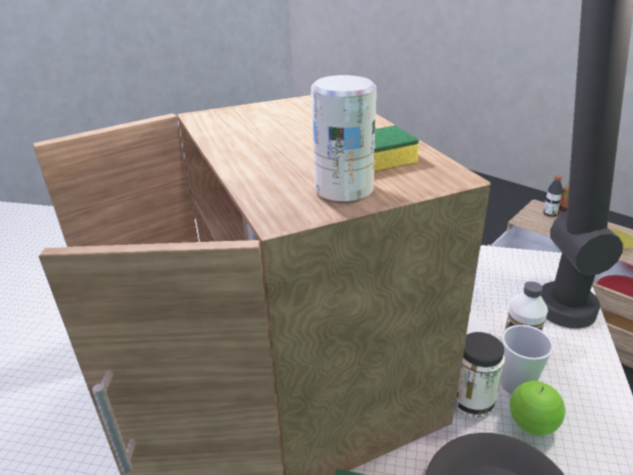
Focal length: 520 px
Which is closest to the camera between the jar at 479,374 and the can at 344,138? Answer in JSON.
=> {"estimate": "can"}
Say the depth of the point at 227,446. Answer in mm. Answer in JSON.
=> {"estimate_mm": 648}
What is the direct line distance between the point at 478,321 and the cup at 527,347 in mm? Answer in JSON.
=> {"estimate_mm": 132}
